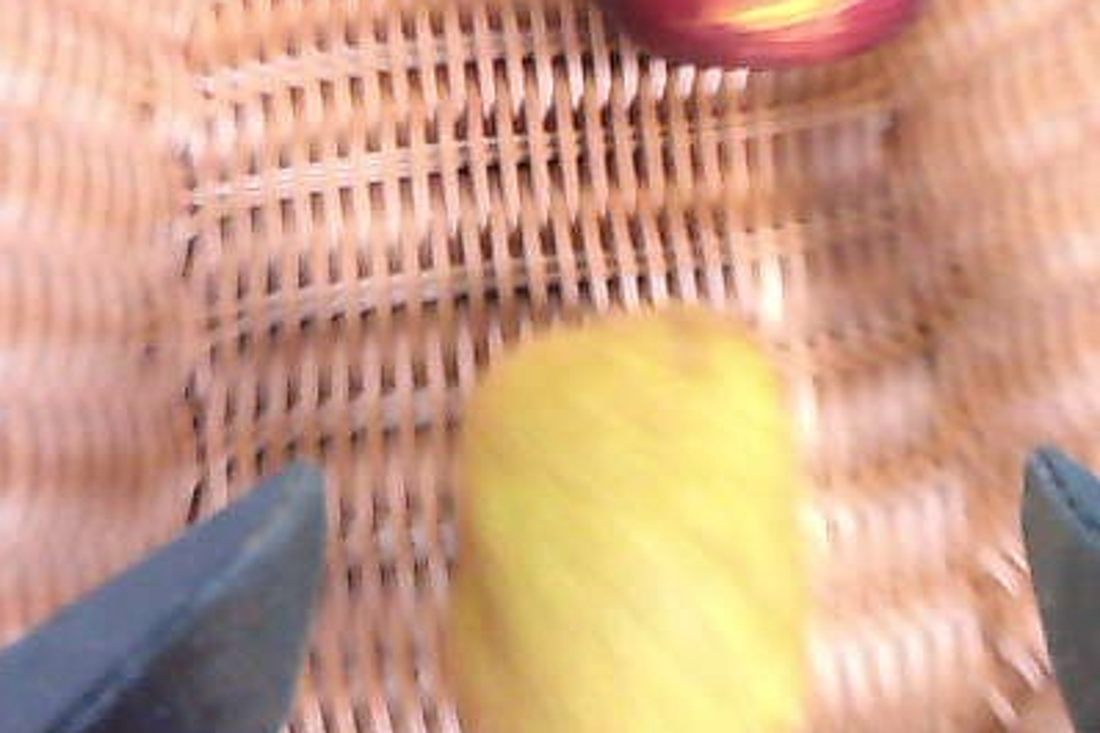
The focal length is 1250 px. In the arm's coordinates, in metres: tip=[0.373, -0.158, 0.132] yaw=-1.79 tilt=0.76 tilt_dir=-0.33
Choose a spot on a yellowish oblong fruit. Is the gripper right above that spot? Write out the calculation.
Yellowish oblong fruit: at (628, 560)
Going straight down, the gripper lands at: (652, 549)
Gap right in the image ~ -0.003 m
Gap up in the image ~ -0.001 m
Image right, in the arm's axes = (cos(yaw), sin(yaw)) = (cos(-1.79), sin(-1.79)) = (-0.217, -0.976)
Image up, in the arm's axes = (-sin(yaw), cos(yaw)) = (0.976, -0.217)
Move = gap right * image right + gap up * image up = -0.003 * (-0.217, -0.976) + (-0.001) * (0.976, -0.217) = (0.000, 0.003) m
Target = tip + move = (0.373, -0.158) + (0.000, 0.003) = (0.373, -0.155) m
Distance to move = sqrt(0.000**2 + 0.003**2) = 0.003 m
Lined up (within 0.02 m)? 0.003 < 0.02, so yes
